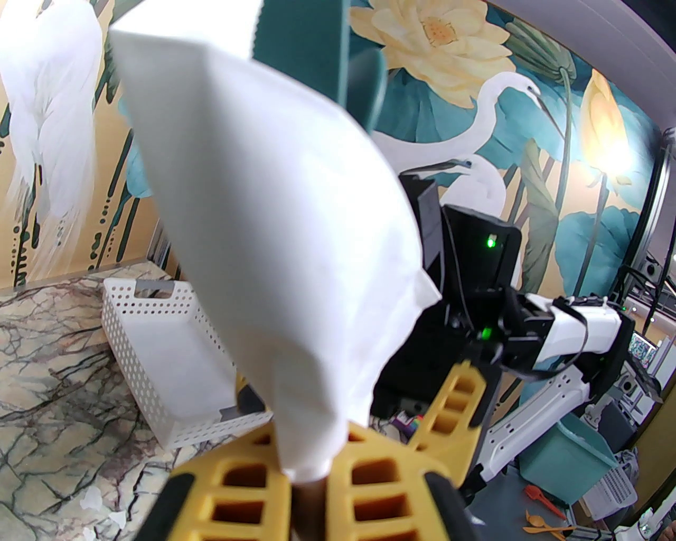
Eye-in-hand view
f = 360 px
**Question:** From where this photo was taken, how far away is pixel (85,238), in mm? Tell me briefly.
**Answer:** Along the camera's viewing axis, pixel (85,238) is 606 millimetres out.

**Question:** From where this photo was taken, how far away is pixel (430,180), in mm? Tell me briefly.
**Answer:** Along the camera's viewing axis, pixel (430,180) is 172 millimetres out.

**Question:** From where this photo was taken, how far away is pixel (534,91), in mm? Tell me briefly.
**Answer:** Along the camera's viewing axis, pixel (534,91) is 557 millimetres out.

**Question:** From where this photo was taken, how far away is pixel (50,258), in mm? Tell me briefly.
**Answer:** Along the camera's viewing axis, pixel (50,258) is 534 millimetres out.

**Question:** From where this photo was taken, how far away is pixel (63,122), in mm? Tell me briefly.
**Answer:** Along the camera's viewing axis, pixel (63,122) is 427 millimetres out.

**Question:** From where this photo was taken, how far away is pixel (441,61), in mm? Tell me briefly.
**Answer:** Along the camera's viewing axis, pixel (441,61) is 612 millimetres out.

